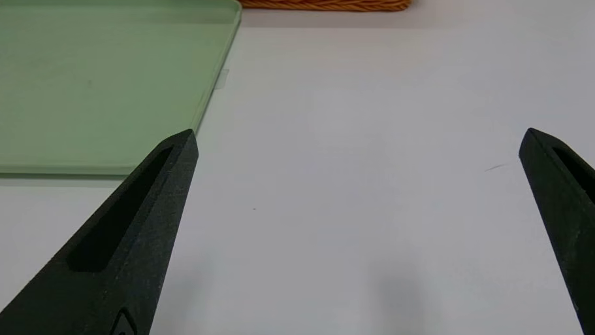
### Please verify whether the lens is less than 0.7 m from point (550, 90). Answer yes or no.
yes

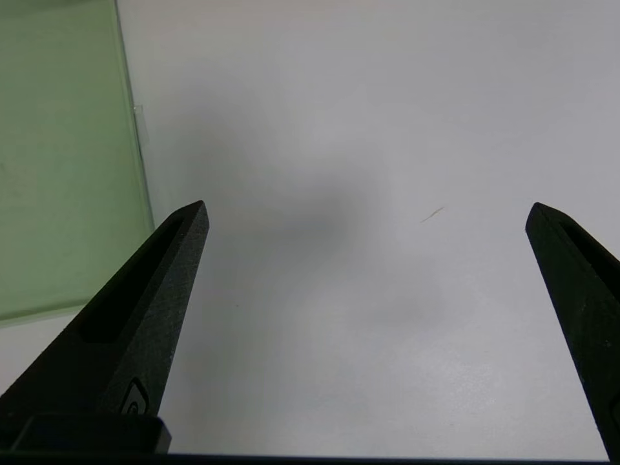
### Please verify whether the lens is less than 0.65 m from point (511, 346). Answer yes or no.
yes

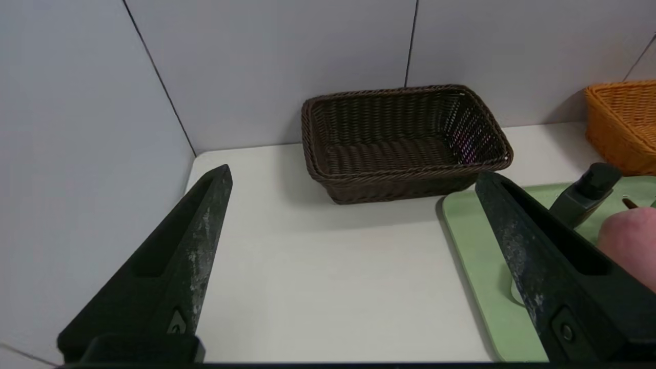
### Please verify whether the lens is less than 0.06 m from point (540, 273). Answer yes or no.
no

